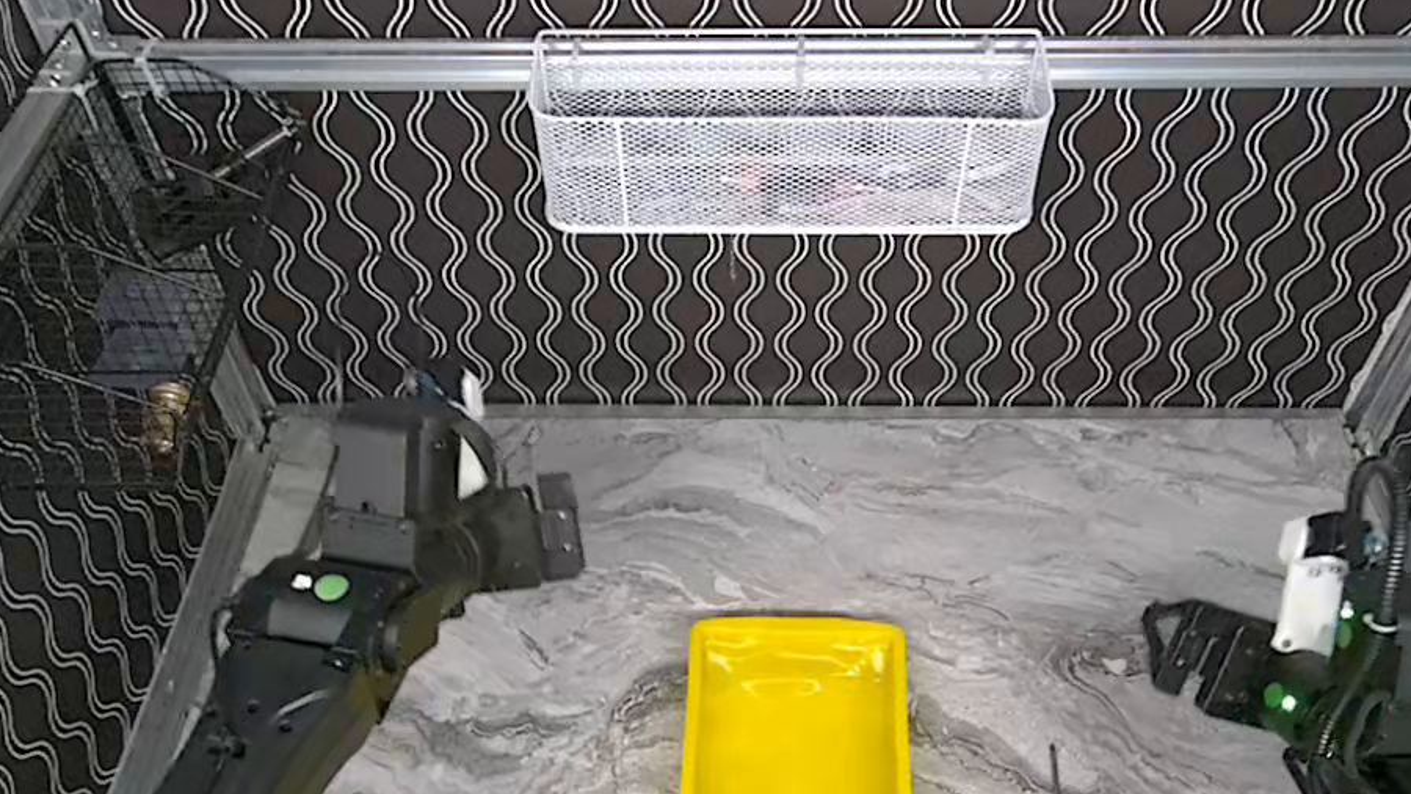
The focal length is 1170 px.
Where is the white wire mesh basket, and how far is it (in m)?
(803, 149), 1.315 m
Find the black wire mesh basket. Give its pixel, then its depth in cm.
(79, 294), 96.1 cm
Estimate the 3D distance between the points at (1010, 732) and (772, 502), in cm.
32.4
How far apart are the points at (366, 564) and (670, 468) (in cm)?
60.5
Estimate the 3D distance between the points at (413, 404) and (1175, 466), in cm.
83.0
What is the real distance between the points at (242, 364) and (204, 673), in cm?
33.7
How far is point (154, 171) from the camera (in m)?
1.010
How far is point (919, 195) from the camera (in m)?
0.914
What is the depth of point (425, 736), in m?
0.994
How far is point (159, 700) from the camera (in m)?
1.077
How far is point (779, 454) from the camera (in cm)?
119.3
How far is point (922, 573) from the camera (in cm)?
110.4
